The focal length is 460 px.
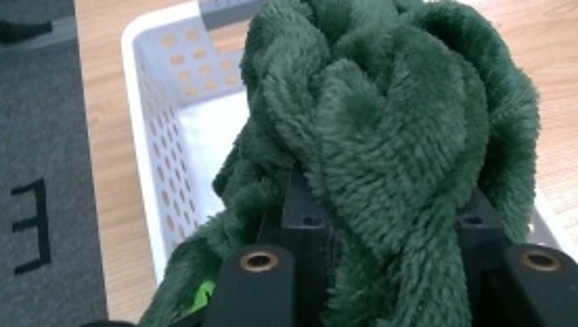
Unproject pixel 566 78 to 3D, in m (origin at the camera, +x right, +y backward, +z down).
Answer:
(0.202, -0.313, -0.062)

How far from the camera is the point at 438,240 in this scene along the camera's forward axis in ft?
0.246

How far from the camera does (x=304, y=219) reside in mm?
81

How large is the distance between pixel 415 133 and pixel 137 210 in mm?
250

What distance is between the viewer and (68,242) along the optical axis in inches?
37.06

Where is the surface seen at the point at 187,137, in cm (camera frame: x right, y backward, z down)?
(-6.8, -31.4, -1.8)

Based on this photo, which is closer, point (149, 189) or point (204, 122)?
point (149, 189)

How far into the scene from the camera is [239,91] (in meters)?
0.327

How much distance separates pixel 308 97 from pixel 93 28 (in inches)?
13.29

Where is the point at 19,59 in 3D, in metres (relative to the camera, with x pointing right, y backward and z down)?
(-0.656, -1.166, -0.254)

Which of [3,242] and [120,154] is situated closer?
[120,154]

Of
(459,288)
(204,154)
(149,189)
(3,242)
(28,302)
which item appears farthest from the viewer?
(3,242)

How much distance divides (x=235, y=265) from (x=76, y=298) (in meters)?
0.935

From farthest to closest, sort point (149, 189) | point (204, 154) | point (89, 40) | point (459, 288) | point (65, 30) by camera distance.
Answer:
1. point (65, 30)
2. point (89, 40)
3. point (204, 154)
4. point (149, 189)
5. point (459, 288)

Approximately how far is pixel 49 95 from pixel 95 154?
913mm

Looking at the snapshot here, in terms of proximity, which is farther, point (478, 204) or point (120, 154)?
point (120, 154)

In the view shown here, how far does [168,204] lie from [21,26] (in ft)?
3.796

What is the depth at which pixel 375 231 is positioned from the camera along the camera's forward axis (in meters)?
0.078

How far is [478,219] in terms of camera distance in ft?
0.253

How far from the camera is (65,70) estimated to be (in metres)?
1.140

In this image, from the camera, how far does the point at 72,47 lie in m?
1.169

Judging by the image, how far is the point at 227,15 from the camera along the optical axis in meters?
0.274

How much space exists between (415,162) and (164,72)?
244 millimetres
